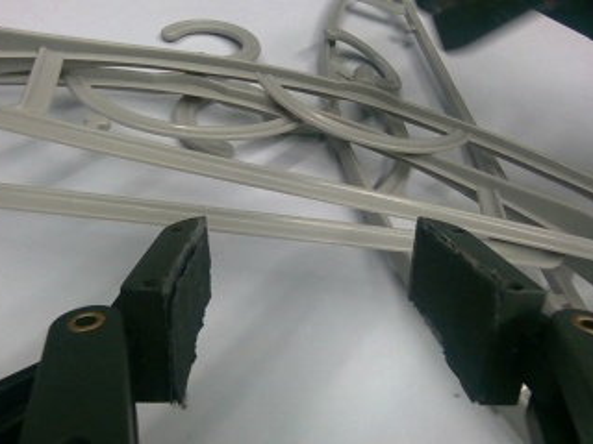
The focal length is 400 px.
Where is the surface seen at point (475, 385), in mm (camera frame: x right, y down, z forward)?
(35, 32, 79)

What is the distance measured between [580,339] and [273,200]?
0.154m

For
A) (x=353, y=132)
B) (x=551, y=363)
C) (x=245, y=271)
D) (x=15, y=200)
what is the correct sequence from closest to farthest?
1. (x=551, y=363)
2. (x=15, y=200)
3. (x=245, y=271)
4. (x=353, y=132)

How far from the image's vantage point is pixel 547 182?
10.58 inches

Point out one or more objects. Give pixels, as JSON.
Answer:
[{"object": "long straight hanger bar", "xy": [160, 215]}]

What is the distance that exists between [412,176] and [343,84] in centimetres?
6.7

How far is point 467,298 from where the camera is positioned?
82 millimetres

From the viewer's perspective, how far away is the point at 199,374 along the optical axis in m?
0.149

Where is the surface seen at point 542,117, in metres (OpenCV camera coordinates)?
(0.186, -0.079, 0.313)

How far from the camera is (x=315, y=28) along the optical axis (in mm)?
310

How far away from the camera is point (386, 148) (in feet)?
0.713

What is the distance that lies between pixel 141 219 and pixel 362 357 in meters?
0.105

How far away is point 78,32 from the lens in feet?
0.796

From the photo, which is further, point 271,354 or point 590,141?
point 590,141

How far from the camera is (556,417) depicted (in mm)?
67

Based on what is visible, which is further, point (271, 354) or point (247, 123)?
point (247, 123)

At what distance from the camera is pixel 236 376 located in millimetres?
153

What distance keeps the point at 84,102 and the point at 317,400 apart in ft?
0.564
